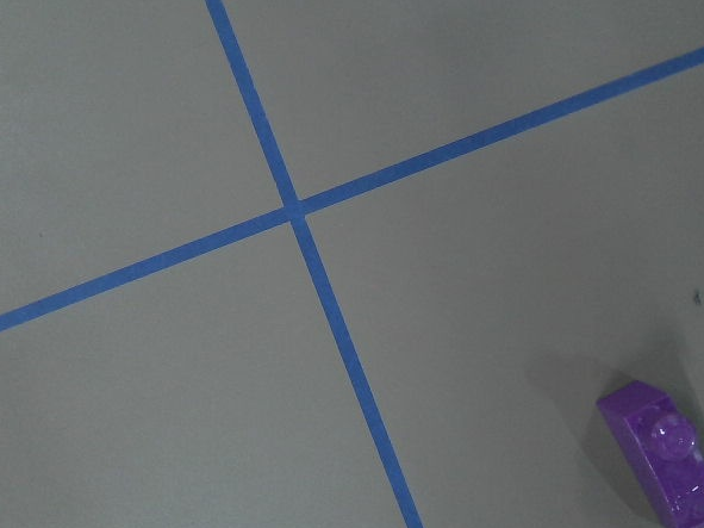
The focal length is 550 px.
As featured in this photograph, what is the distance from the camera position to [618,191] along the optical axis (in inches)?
14.11

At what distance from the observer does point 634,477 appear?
1.189ft

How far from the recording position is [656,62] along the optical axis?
1.172ft

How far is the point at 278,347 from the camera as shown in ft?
1.180

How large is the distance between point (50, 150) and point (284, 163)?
15.1cm

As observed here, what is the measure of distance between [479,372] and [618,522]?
0.137 m

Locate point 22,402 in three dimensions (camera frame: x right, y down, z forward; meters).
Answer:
(-0.215, 0.090, 0.361)

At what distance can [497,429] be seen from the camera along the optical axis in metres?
0.361

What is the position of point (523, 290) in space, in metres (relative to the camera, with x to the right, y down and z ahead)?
(0.111, 0.017, 0.359)

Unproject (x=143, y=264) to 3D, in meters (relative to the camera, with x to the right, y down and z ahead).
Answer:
(-0.135, 0.000, 0.359)

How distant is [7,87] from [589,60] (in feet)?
1.232

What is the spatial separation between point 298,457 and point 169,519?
9.4cm

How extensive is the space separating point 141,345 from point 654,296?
0.335 meters

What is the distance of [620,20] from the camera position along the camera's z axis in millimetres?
357

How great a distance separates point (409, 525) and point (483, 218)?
0.675ft

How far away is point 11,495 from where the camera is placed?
14.22 inches

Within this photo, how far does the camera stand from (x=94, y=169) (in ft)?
1.176

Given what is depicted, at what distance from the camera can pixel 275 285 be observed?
359 mm
